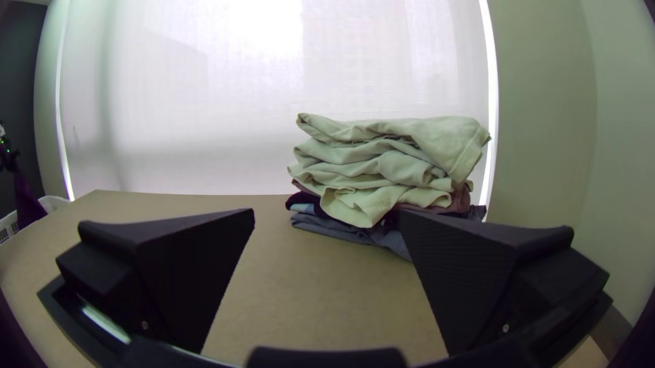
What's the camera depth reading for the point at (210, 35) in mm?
561 millimetres

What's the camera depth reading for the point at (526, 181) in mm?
558 millimetres

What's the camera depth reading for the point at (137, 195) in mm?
555 millimetres

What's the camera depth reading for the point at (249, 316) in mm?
200 millimetres

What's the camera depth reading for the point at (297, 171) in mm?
426 millimetres

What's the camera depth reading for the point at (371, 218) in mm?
298 millimetres

